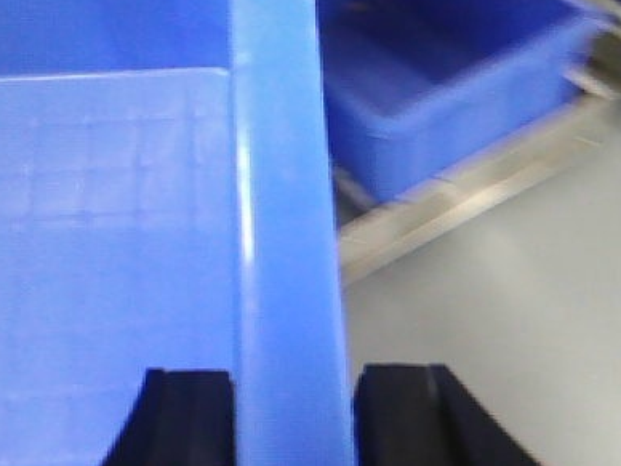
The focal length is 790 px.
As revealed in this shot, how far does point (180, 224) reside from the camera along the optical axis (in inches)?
12.16

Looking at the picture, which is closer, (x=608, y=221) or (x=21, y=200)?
(x=21, y=200)

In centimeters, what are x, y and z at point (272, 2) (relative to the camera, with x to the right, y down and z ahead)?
(-0.6, -3.8, 12.8)

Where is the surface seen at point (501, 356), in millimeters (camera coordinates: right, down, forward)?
(292, 189, 1230)

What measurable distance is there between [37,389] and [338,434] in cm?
18.2

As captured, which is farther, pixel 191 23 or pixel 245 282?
pixel 191 23

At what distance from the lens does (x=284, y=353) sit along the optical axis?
0.334 ft

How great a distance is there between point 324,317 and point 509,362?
3.787ft

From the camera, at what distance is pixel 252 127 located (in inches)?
4.41

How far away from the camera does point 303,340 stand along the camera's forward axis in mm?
105

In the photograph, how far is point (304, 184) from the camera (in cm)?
12.1

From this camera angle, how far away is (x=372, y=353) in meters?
1.328

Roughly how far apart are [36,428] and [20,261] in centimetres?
6.0

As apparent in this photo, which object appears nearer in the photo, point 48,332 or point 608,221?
point 48,332

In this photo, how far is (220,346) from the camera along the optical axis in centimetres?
30.6

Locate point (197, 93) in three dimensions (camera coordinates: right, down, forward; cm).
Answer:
(-4.6, -5.7, 32.3)

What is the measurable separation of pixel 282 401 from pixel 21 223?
211 millimetres

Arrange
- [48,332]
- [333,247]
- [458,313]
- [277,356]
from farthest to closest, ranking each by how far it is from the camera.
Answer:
[458,313], [48,332], [333,247], [277,356]

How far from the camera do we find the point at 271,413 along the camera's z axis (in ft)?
0.344

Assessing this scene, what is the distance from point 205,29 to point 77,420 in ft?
0.525

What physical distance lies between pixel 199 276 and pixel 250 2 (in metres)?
0.188

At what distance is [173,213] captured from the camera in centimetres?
30.8

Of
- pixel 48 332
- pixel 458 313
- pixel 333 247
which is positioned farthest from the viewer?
pixel 458 313
